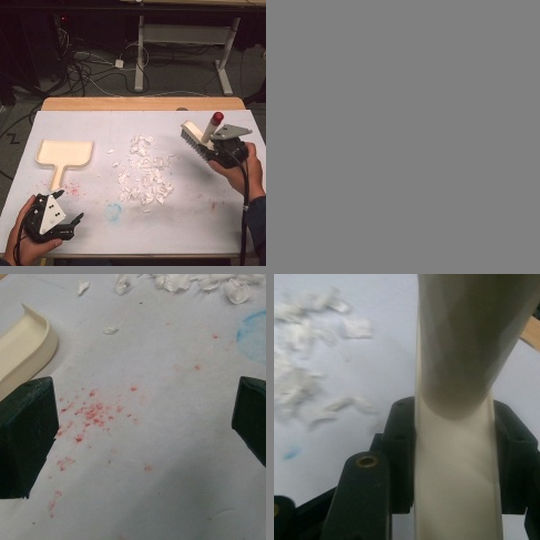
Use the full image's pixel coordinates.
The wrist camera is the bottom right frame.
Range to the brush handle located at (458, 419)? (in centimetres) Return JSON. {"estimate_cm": 9.1}
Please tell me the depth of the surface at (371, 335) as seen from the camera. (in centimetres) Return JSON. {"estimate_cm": 27.5}
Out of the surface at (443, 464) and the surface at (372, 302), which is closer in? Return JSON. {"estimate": "surface at (443, 464)"}
